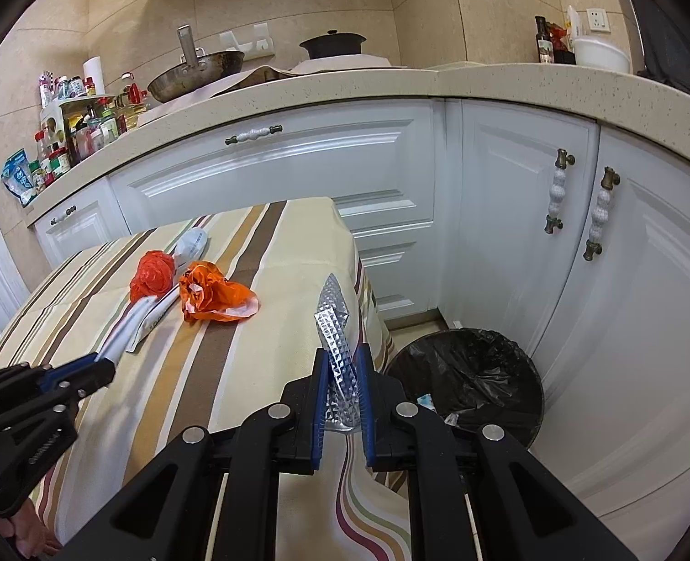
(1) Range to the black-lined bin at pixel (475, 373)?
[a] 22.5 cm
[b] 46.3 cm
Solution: [b]
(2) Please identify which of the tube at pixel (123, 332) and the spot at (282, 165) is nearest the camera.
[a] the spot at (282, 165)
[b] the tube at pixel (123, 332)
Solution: [b]
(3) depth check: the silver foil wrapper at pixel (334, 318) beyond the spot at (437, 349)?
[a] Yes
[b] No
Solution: [b]
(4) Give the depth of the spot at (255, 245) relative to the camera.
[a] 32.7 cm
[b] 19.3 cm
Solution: [a]
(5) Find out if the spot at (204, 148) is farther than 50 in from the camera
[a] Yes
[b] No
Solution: [b]
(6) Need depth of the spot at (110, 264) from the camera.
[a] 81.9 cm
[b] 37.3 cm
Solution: [b]
